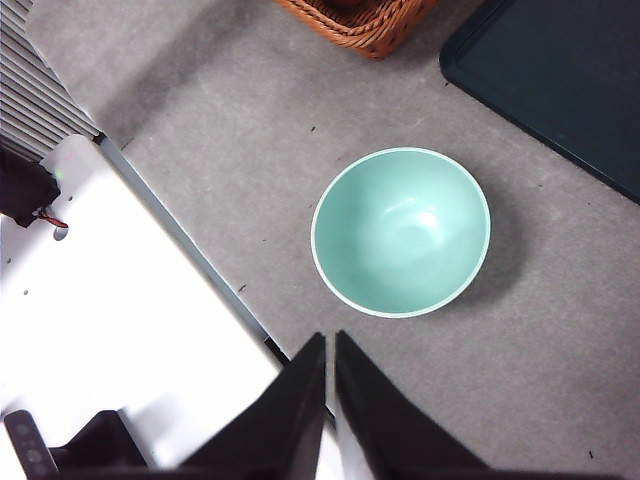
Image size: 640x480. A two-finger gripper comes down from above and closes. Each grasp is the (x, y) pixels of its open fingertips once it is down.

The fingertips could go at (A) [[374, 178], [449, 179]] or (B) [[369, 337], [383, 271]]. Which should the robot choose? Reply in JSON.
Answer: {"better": "B", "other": "too_narrow"}

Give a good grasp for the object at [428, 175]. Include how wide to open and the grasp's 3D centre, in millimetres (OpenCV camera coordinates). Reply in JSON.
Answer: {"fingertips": [[319, 287], [367, 261]], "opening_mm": 43, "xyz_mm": [12, 28, 349]}

